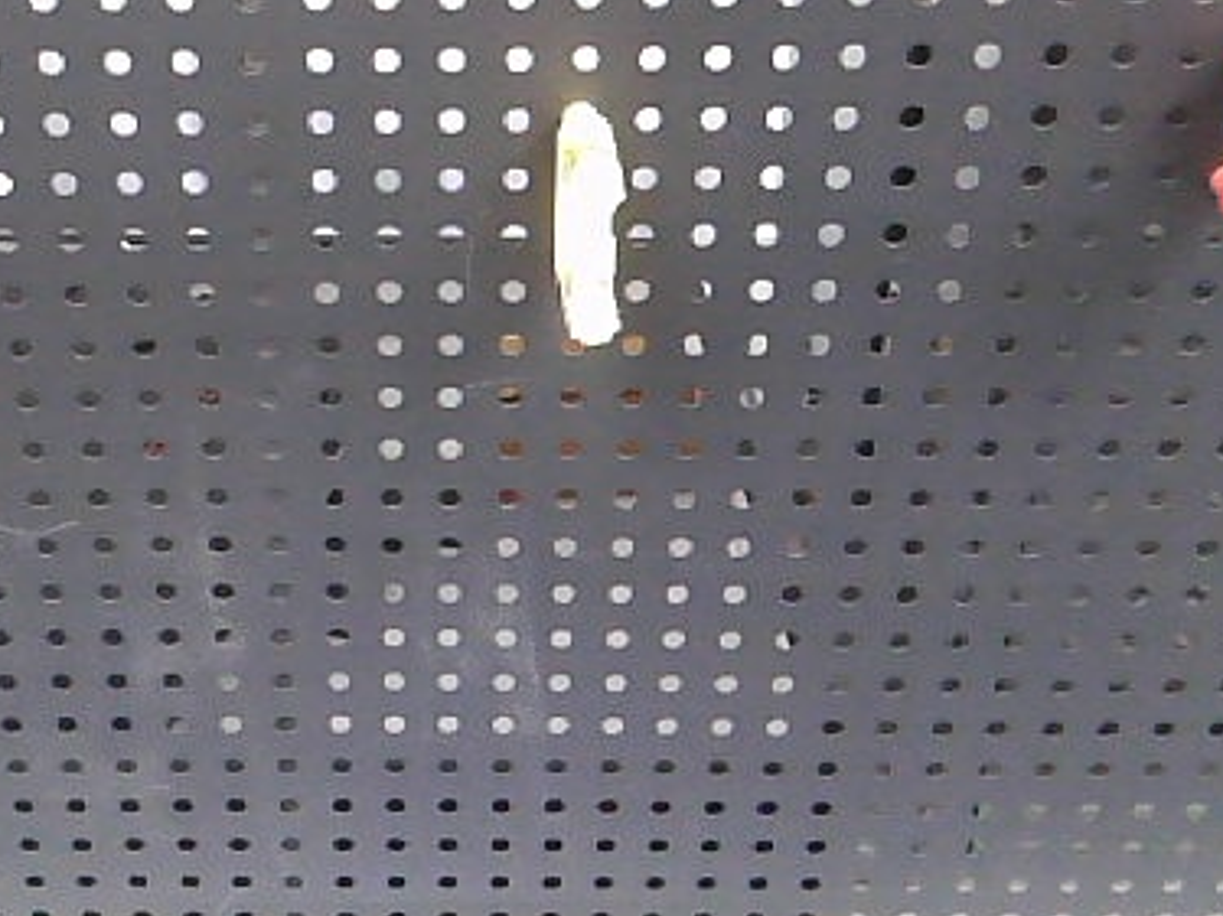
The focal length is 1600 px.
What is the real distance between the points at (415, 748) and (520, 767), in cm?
3.1
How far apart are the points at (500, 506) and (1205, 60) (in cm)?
20.8
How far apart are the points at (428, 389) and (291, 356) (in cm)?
3.7
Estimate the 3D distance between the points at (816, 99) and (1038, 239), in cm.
7.2
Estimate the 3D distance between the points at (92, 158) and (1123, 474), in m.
0.284
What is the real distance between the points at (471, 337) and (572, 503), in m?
0.057
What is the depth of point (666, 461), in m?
0.428
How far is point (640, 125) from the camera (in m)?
0.387
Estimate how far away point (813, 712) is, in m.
0.467
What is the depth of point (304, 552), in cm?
44.2
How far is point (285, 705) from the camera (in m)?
0.466
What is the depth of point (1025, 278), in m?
0.407
